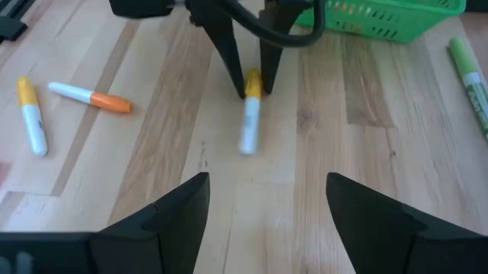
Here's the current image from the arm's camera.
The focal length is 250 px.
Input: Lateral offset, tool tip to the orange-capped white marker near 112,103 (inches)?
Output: It's 4.9 inches to the left.
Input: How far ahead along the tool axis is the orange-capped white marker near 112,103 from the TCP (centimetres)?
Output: Approximately 11.5 centimetres.
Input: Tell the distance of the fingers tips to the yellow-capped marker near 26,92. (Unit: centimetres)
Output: 24.1 centimetres from the fingertips.
